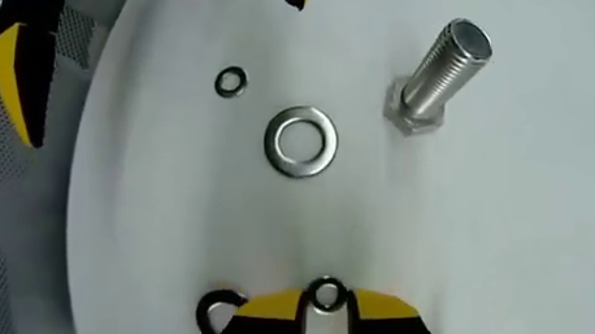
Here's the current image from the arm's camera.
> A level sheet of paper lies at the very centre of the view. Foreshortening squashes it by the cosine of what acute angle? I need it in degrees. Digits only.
11
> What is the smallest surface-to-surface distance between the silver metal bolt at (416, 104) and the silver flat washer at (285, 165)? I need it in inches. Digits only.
1.0
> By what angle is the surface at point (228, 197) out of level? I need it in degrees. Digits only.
0
